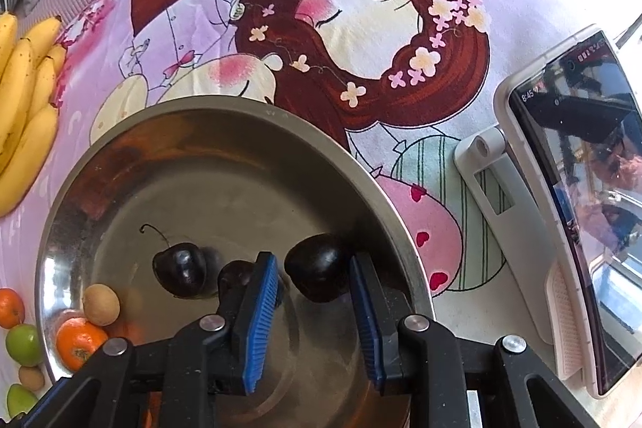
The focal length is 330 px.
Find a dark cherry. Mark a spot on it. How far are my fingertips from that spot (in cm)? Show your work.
Where the fingertips would meet: pixel (312, 265), depth ≈ 12.9 cm
Dark cherry: pixel (318, 271), depth ≈ 12.0 cm
Ahead = object depth - fingertip depth = 12.0 - 12.9 = -0.9 cm
Right of the fingertips ≈ 0.2 cm
Down from the fingertips ≈ 0.0 cm
Distance = sqrt(ahead^2 + right^2 + down^2) = sqrt((-0.9)^2 + 0.2^2 + 0.0^2) = 0.9 cm
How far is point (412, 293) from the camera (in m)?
0.105
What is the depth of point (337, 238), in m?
0.129
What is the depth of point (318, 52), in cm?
17.4
